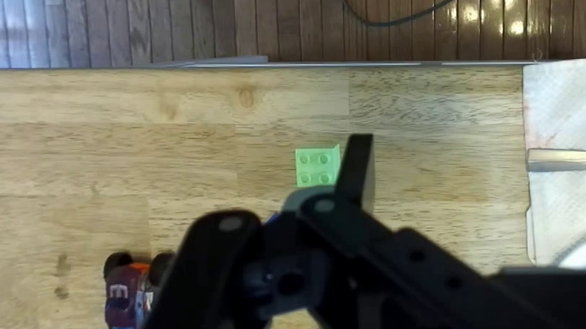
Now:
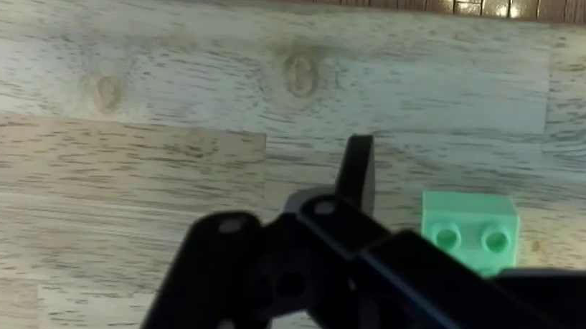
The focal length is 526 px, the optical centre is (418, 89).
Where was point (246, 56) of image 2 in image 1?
[223, 93]
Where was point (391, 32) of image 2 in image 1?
[281, 78]
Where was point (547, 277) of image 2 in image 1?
on the gripper
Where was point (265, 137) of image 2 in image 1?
[234, 126]
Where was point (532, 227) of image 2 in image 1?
hidden
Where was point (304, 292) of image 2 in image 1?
on the gripper
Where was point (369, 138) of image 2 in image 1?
on the gripper
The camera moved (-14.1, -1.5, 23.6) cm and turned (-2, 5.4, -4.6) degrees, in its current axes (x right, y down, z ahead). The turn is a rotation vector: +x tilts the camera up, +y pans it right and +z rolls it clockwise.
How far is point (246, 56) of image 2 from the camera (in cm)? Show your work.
Same point in image 1: (223, 93)
Lens distortion: small
Corrected for the turn = (223, 93) rotated by (2, -5.4, 4.6) degrees = (165, 56)
Shift in x = 165 − 246 = -81 px
Pixels from centre = 165 − 418 = -253 px
Depth = (focal length × move right − pixels from centre × move ahead) / shift = (526 × (-14.1) − (-253) × 23.6) / (-81) = (-7416.6 − (-5970.8)) / (-81) = -1445.8 / (-81) = 17.8 cm
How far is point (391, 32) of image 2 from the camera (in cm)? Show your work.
Same point in image 1: (281, 78)
Lens distortion: small
Corrected for the turn = (281, 78) rotated by (2, -5.4, 4.6) degrees = (228, 46)
Shift in x = 228 − 391 = -163 px
Pixels from centre = 228 − 418 = -190 px
Depth = (focal length × move right − pixels from centre × move ahead) / shift = (526 × (-14.1) − (-190) × 23.6) / (-163) = (-7416.6 − (-4484)) / (-163) = -2932.6 / (-163) = 18.0 cm
